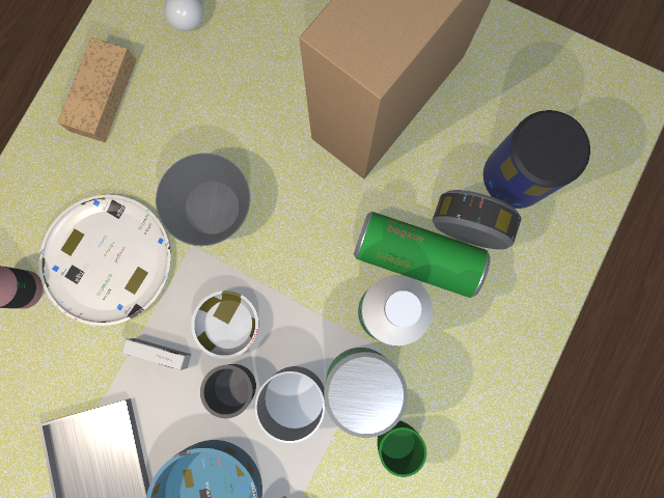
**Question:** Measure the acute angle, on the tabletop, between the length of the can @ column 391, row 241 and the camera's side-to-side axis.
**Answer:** around 19 deg

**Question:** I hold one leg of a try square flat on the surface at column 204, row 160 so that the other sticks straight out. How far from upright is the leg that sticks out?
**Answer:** around 71 deg

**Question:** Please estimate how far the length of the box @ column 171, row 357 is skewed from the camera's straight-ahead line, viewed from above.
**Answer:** around 72 deg

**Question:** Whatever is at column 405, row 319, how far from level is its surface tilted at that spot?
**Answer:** around 0 deg

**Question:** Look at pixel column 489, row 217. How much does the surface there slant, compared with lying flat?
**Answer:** around 5 deg

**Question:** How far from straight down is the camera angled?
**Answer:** around 7 deg

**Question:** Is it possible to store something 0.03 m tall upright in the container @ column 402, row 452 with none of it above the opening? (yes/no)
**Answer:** yes

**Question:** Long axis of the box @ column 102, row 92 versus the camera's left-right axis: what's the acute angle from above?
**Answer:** around 72 deg

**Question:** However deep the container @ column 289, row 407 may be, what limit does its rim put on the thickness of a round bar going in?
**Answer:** around 0.06 m

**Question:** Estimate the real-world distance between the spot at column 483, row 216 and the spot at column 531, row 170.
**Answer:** around 0.06 m

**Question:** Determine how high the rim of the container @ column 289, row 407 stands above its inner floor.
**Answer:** around 0.06 m

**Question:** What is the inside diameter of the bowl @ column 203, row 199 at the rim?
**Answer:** around 0.10 m

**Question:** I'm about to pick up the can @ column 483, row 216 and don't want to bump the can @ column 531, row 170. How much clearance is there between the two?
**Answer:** around 0.02 m

